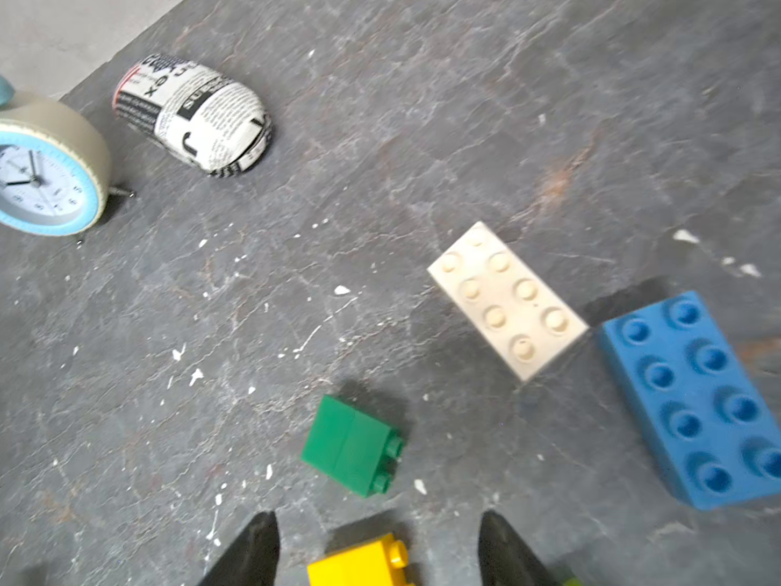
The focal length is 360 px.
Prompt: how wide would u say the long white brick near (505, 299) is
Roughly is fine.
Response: 33 mm

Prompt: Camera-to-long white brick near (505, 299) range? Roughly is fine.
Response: 153 mm

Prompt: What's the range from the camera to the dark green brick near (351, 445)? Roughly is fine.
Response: 168 mm

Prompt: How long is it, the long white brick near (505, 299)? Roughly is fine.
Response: 63 mm

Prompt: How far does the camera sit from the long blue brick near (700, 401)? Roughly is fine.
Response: 121 mm

